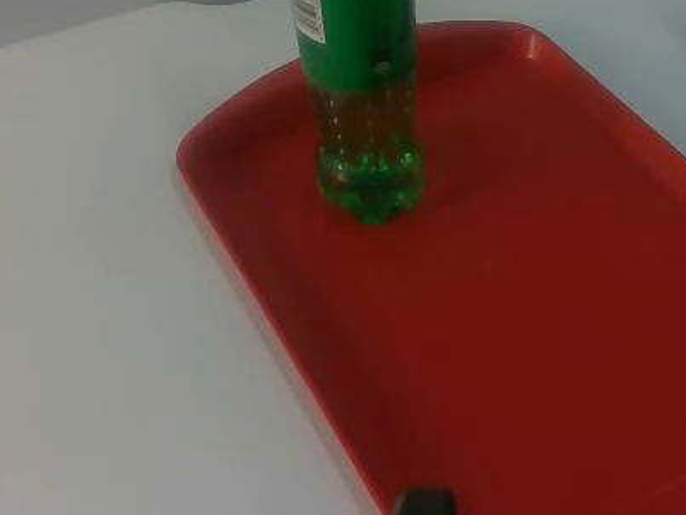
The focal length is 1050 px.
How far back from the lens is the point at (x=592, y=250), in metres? 0.566
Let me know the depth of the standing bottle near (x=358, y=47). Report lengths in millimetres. 500
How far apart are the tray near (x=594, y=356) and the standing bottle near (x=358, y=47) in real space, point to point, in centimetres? 19.0
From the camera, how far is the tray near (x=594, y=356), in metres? 0.513
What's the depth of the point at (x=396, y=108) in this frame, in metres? 0.540
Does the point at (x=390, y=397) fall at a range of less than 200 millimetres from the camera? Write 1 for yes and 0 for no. 0
